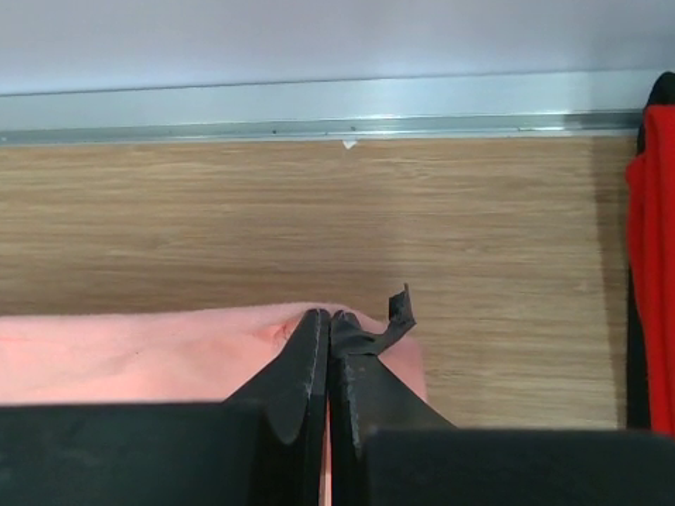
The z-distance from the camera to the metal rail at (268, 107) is 28.0 cm.
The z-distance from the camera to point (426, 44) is 24.9 cm.
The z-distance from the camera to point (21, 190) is 28.8 cm.
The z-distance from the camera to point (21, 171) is 29.0 cm.
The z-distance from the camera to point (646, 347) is 19.7 cm.
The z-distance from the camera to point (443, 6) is 22.3 cm.
